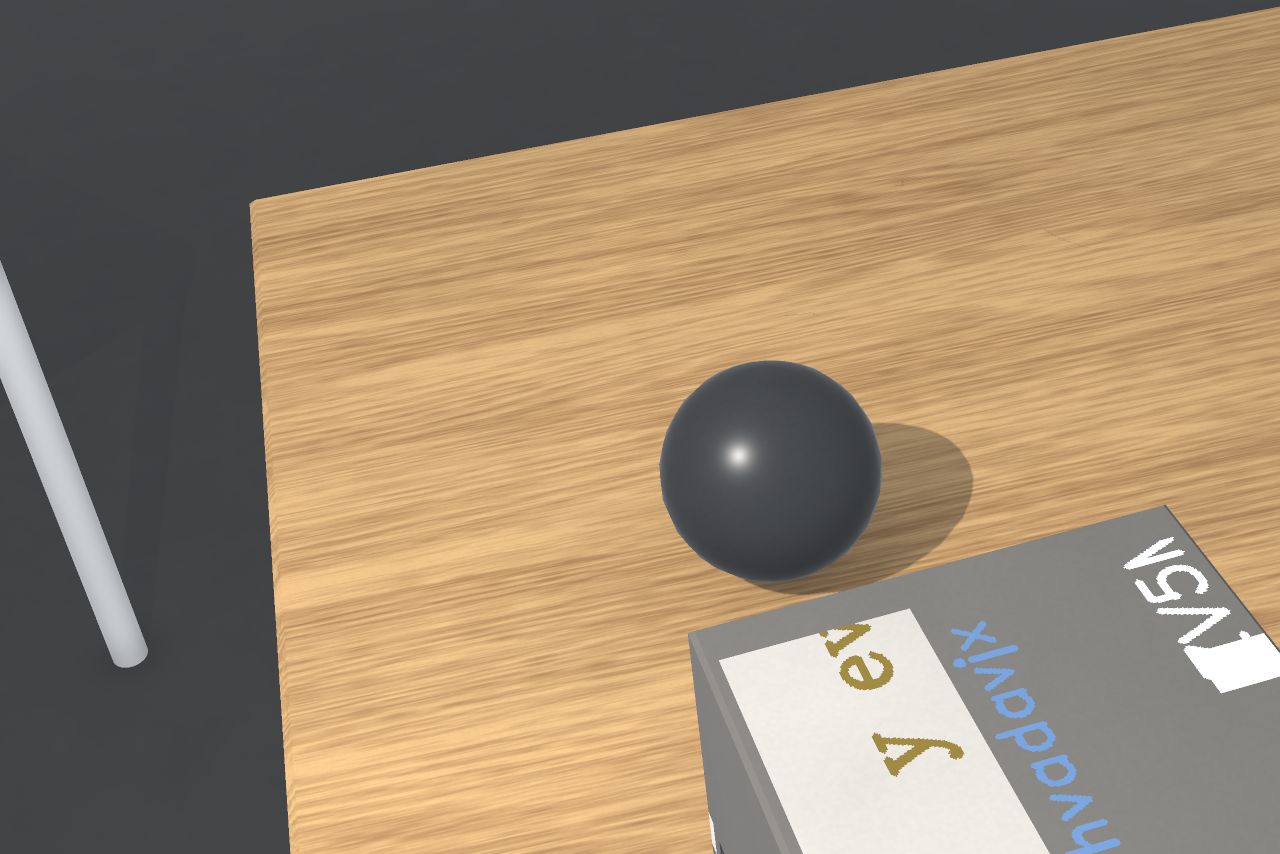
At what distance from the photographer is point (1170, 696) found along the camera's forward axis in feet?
0.753

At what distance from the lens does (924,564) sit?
14.20 inches

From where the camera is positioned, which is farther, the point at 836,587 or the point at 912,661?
the point at 836,587

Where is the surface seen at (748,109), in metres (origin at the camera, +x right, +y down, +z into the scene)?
(0.030, -0.088, 0.508)

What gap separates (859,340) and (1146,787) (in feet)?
0.692

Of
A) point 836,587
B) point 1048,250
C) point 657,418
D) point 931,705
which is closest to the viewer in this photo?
point 931,705

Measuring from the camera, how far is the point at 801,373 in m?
0.345

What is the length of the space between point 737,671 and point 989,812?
0.039 metres

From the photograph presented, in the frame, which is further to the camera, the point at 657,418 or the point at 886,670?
the point at 657,418

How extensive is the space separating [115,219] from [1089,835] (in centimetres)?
191.2

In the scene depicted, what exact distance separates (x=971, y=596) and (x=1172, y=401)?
0.536ft

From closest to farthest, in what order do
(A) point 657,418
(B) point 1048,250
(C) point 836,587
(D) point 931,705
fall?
(D) point 931,705 → (C) point 836,587 → (A) point 657,418 → (B) point 1048,250

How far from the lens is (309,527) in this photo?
38.8cm

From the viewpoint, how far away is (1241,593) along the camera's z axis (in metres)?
0.346

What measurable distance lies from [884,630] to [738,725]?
25mm

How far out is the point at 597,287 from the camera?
44.7 centimetres

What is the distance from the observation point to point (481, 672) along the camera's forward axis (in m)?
0.350

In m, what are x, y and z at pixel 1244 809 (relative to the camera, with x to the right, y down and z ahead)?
(0.071, 0.045, 0.215)

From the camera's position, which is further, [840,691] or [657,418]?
[657,418]

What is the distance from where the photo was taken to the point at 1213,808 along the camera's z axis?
0.707ft

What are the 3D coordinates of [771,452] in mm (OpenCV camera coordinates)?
(24, 5, 333)

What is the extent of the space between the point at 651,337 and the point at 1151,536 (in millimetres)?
193

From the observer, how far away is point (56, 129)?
217.8 cm
